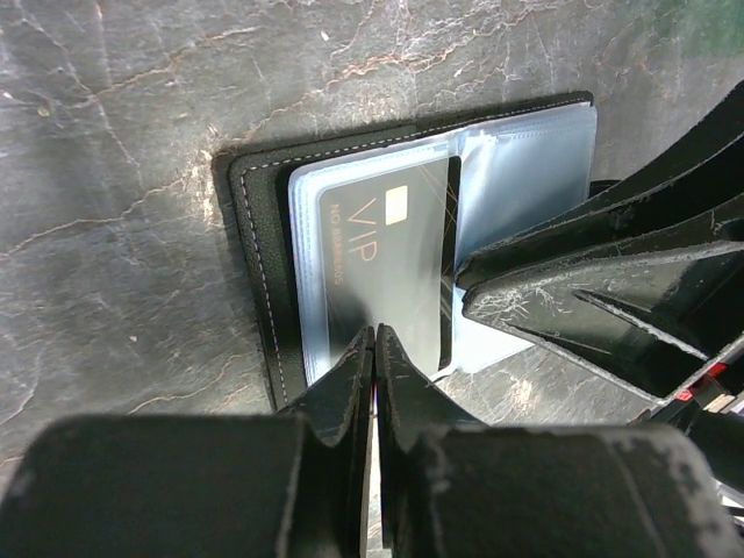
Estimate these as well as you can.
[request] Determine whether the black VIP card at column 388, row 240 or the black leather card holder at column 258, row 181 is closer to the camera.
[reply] The black leather card holder
